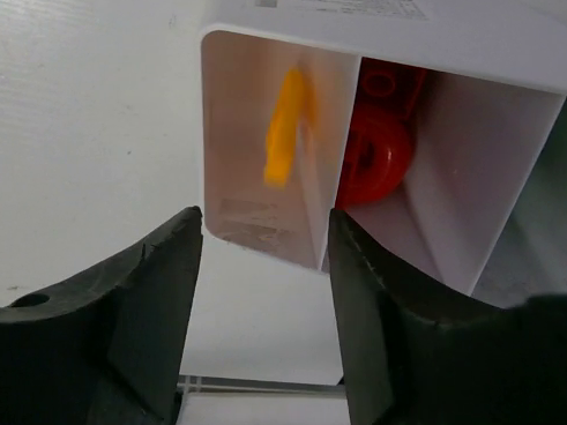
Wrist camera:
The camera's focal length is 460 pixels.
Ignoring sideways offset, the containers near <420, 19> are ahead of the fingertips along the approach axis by 0.062 m.
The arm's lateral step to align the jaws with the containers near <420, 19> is 0.055 m to the right.
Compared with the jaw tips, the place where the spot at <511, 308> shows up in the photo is lower.
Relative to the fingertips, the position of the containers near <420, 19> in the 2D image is higher.
